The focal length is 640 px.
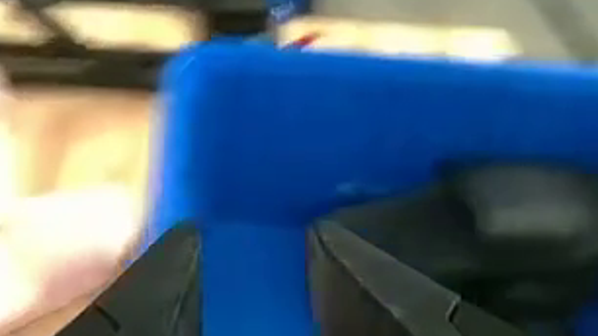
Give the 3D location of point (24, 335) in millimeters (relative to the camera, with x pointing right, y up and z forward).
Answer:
(-233, -142, 516)

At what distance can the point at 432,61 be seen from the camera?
1.857 ft

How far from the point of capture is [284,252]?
2.053ft

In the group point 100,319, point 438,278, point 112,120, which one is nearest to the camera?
point 100,319

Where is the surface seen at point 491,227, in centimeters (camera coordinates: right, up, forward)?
(15.1, -4.7, 53.6)

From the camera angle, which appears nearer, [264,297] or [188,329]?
[188,329]

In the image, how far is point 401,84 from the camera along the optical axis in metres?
0.563

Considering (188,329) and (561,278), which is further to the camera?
(561,278)

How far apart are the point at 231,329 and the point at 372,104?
232 millimetres

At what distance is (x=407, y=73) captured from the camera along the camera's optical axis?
21.98 inches

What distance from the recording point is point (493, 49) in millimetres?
945

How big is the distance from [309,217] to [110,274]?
203mm

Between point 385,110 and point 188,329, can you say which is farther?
point 385,110

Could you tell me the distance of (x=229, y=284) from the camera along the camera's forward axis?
58.8 centimetres

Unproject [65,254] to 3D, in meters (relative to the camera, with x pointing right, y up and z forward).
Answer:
(-0.198, -0.074, 0.519)

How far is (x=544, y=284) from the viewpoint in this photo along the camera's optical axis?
0.569m

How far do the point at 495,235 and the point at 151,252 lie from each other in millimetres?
481

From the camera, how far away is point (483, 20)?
3.034 meters

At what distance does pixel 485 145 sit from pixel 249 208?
228mm

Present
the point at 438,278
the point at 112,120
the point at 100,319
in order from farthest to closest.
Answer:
the point at 112,120
the point at 438,278
the point at 100,319

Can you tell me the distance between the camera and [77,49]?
747 mm

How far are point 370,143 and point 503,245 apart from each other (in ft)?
0.465
